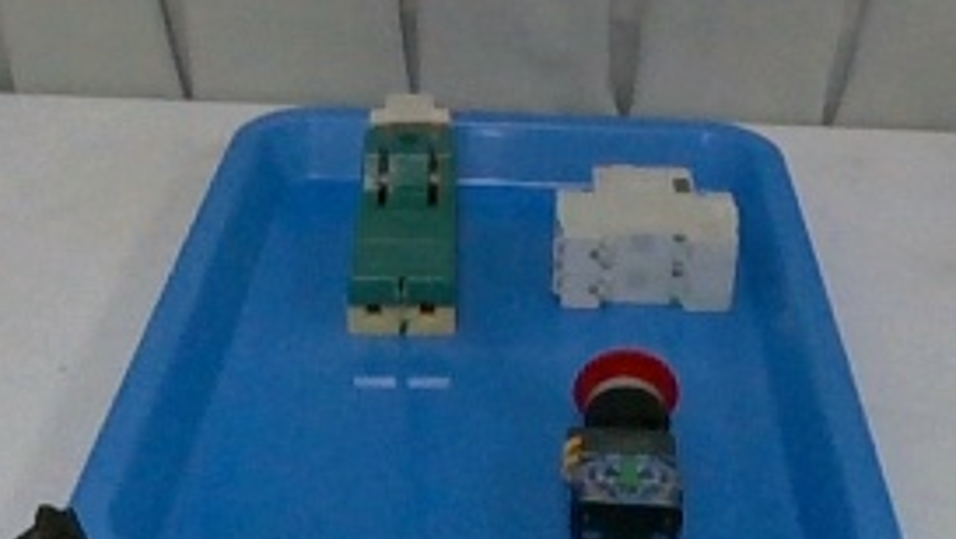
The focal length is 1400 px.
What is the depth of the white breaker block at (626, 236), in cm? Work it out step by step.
Real span ~ 7.5 cm
Edges: (558, 235), (737, 240)
Span in the image = sqrt((737 - 558)**2 + (240 - 235)**2) = 179 px
Distance = focal length * real span / span in the image = 1400 * 7.5 / 179 = 58.7 cm
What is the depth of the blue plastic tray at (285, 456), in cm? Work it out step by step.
Real span ~ 26.3 cm
Edges: (136, 350), (850, 375)
Span in the image = sqrt((850 - 136)**2 + (375 - 350)**2) = 714 px
Distance = focal length * real span / span in the image = 1400 * 26.3 / 714 = 51.6 cm
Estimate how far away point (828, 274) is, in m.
0.637
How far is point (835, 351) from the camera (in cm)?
53.0
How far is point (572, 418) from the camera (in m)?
0.541
